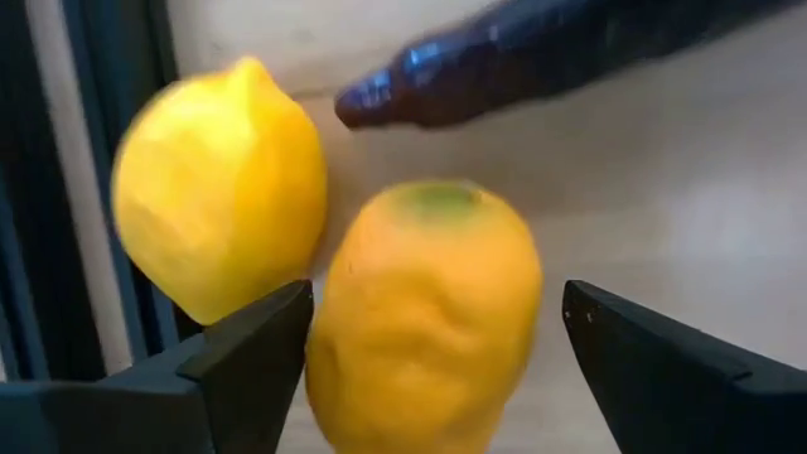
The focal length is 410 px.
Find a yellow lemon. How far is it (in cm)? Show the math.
Pixel: (221, 188)
Endpoints: (121, 241), (319, 138)
Apparent size = √((319 - 121)² + (241 - 138)²) = 223 px
Actual size ≈ 5.6 cm
Depth = focal length · actual size / apparent size = 410 · 5.6 / 223 = 10.3 cm
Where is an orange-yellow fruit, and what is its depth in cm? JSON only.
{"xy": [421, 334], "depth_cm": 8.0}
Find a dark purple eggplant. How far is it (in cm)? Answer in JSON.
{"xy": [530, 57], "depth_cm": 9.6}
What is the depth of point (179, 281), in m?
0.10
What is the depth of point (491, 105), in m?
0.11
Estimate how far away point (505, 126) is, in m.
0.12
